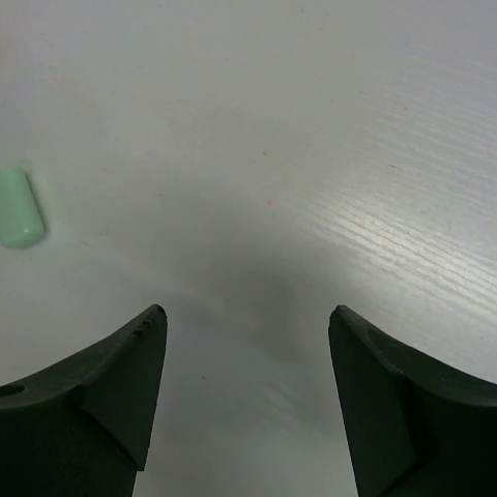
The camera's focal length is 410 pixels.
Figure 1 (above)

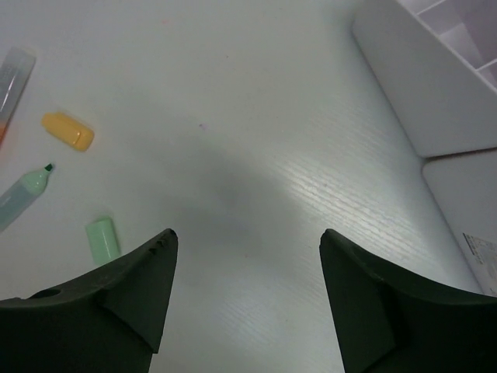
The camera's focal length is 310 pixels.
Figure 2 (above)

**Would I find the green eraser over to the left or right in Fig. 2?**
Left

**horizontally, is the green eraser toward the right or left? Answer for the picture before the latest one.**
Left

